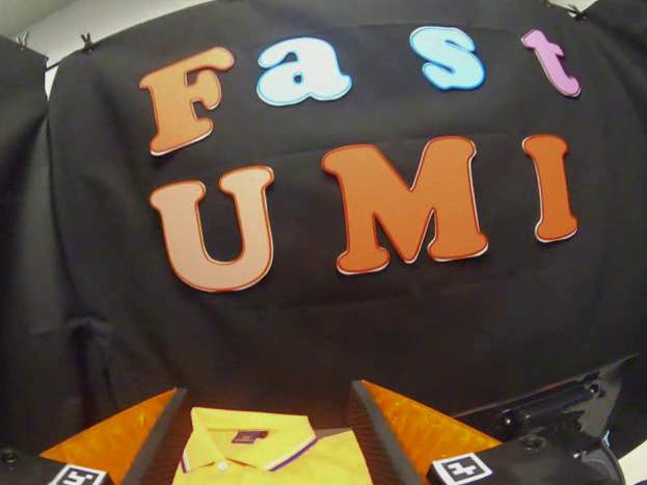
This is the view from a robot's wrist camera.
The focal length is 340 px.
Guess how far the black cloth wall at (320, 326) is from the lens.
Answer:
Around 82.5 cm
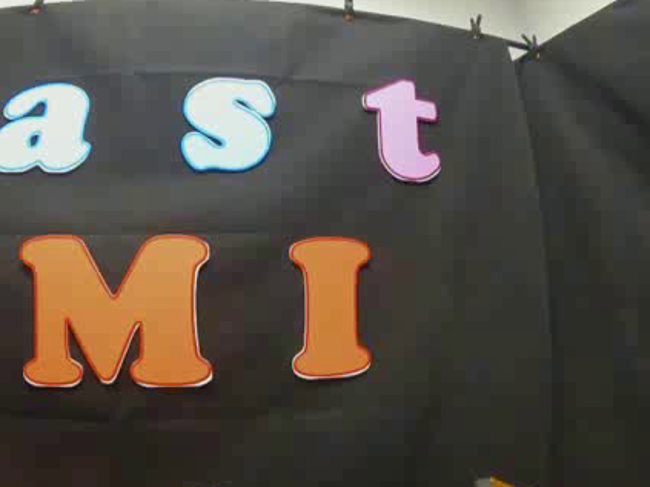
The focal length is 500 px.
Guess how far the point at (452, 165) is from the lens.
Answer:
Around 120.4 cm
